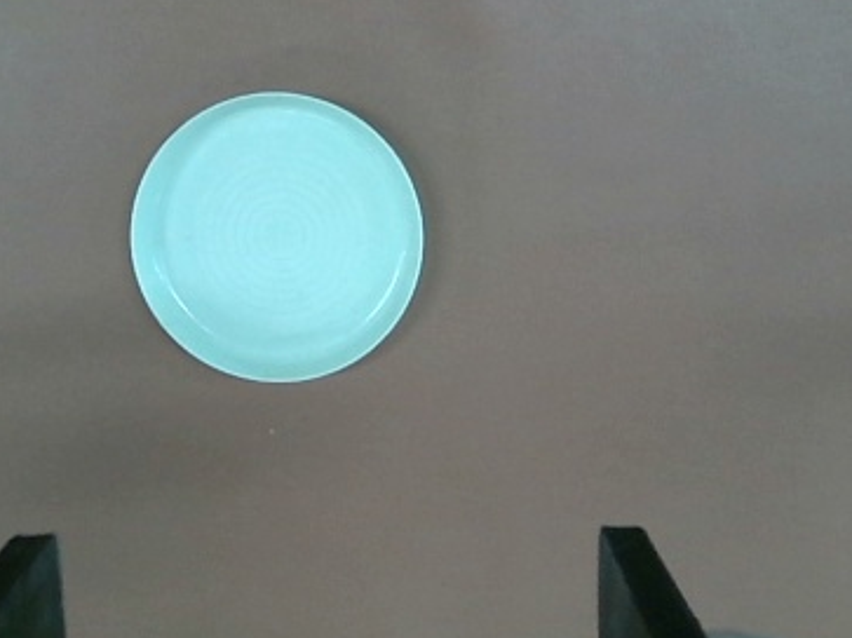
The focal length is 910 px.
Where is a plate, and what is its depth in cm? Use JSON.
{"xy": [278, 212], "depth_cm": 58.5}
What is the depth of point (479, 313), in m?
0.59
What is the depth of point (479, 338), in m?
0.59
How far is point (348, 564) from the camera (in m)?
0.61
